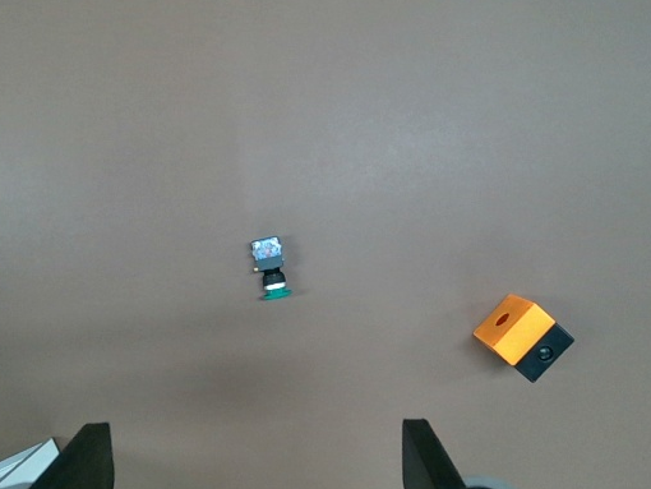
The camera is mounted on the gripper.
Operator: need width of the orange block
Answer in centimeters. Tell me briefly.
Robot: About 7.2 cm.
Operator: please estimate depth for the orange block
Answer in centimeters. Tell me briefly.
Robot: 56.8 cm, roughly.
